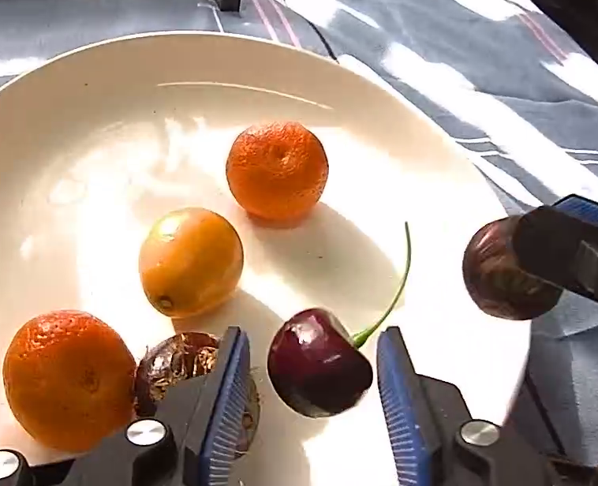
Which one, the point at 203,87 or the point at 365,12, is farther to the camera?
the point at 365,12

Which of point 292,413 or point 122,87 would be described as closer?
point 292,413

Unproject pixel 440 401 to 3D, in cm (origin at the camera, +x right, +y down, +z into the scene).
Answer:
(2.8, 3.2, 9.0)

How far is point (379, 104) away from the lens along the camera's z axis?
0.842 ft

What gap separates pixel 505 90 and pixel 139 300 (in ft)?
1.17

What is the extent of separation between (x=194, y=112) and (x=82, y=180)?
0.237 feet

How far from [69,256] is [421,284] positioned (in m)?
0.15

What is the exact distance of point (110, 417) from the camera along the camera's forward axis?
5.04 inches

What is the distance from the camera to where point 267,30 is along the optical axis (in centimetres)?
34.9

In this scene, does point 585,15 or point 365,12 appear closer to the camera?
point 365,12

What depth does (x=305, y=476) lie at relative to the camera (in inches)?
5.88

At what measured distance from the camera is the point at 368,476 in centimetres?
15.1

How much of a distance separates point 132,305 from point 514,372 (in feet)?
0.47

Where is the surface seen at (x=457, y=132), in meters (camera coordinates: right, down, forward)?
(0.109, -0.076, 0.317)

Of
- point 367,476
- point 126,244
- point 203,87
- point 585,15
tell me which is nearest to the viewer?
point 367,476

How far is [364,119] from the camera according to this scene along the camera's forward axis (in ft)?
0.85

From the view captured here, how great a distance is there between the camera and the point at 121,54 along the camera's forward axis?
0.23m

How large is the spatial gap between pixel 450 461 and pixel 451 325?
0.411 feet

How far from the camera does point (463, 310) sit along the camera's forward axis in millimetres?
196

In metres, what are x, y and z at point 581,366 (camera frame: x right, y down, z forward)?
(0.140, 0.063, 0.207)

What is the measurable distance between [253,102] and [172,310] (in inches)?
5.56

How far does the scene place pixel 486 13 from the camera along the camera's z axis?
49.8cm

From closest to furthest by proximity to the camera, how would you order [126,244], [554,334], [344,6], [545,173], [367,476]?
[367,476] → [126,244] → [554,334] → [545,173] → [344,6]
